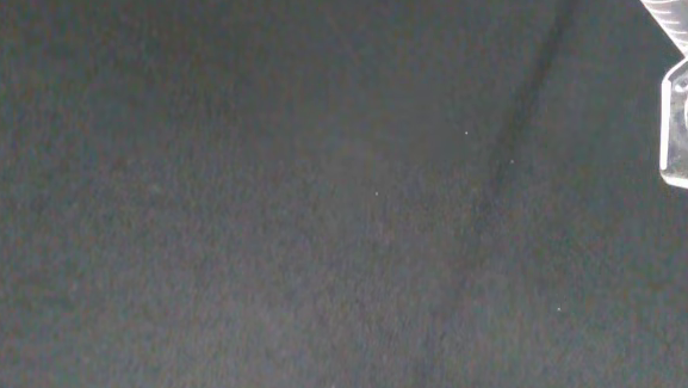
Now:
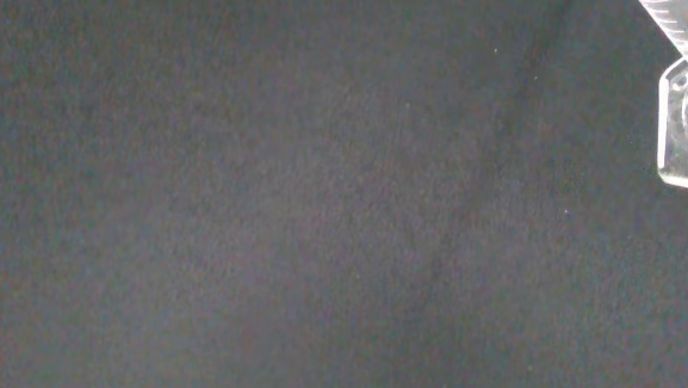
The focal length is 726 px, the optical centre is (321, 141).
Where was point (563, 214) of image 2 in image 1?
[556, 312]
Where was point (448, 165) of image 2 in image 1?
[425, 258]
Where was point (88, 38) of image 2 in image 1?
[41, 131]
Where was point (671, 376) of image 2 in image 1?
out of view
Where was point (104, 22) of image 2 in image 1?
[57, 114]
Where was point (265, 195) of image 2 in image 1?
[227, 295]
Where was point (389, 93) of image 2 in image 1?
[356, 181]
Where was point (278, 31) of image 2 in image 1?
[237, 118]
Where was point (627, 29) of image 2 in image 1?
[605, 108]
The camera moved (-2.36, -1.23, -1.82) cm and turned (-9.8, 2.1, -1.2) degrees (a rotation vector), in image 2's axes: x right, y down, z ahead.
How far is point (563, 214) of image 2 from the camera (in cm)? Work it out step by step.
Match in image 1: (556, 312)
Lens distortion: small
Corrected for the turn = (556, 312) rotated by (9.8, -2.1, 1.2) degrees = (519, 188)
Disparity in x = 519 - 563 = -44 px
Pixels from centre = 519 - 321 = 198 px
Depth = (focal length × move right - pixels from centre × move ahead) / disparity = (726 × (-2.36) - 198 × (-1.82)) / (-44) = (-1713.36 - (-360.36)) / (-44) = -1353 / (-44) = 30.8 cm
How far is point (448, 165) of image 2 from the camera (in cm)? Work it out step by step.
Match in image 1: (425, 258)
Lens distortion: small
Corrected for the turn = (425, 258) rotated by (9.8, -2.1, 1.2) degrees = (396, 134)
Disparity in x = 396 - 448 = -52 px
Pixels from centre = 396 - 321 = 75 px
Depth = (focal length × move right - pixels from centre × move ahead) / disparity = (726 × (-2.36) - 75 × (-1.82)) / (-52) = (-1713.36 - (-136.5)) / (-52) = -1576.86 / (-52) = 30.3 cm
